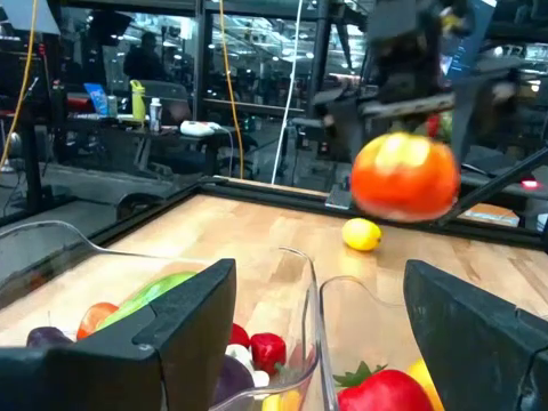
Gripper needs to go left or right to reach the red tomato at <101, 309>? Left.
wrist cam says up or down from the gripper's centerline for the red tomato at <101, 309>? Down.
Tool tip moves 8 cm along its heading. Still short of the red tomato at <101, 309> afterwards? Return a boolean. True
